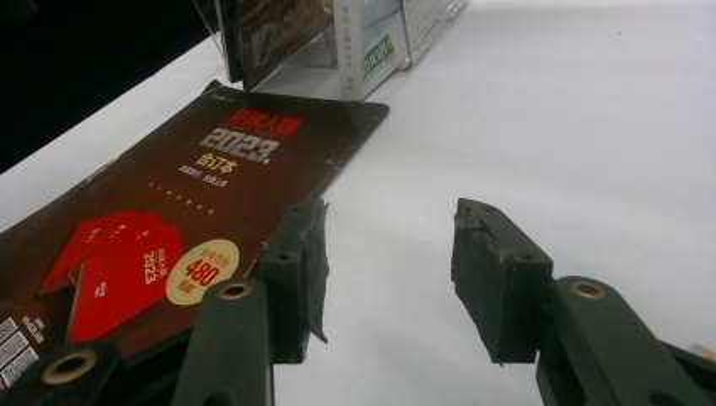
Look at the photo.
- the point at 51,148 depth beyond the point at 554,229 (meters): 0.212
- the point at 161,100 depth beyond the point at 340,381 (meters): 0.249
- the point at 286,109 depth beyond the point at 635,222 (meters): 0.142
- the point at 363,46 distance to camera (meters): 0.260
- the point at 286,109 / the point at 363,46 distance (meters): 0.084
- Euclidean the point at 340,381–the point at 554,229 (meters): 0.118
